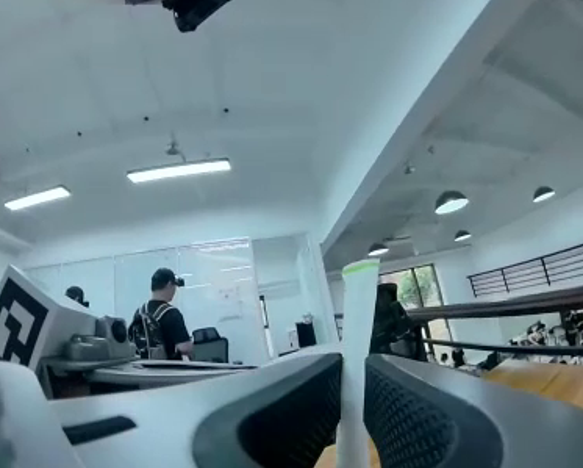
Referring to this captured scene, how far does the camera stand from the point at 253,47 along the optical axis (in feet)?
7.504

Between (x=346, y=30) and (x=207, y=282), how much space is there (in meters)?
3.640

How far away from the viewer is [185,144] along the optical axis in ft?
11.318

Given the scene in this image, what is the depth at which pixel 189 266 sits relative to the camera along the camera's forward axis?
3.658 m

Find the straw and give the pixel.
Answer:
[354,398]

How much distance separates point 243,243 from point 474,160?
17.266ft

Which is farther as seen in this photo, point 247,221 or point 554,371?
point 247,221

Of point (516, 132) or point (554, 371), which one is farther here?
point (516, 132)

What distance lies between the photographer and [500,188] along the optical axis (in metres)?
5.192

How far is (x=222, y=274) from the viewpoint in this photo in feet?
11.957

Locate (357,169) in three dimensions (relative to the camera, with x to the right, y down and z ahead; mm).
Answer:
(603, -620, 2156)

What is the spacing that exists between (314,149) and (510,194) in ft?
19.559

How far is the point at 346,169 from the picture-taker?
246.6 centimetres

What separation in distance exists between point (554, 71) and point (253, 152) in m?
5.015

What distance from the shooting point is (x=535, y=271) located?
14.275ft

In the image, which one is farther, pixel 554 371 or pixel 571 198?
pixel 571 198

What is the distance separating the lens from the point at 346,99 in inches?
87.44

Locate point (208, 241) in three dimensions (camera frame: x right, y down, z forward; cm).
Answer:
(-129.5, 11.5, 377.8)
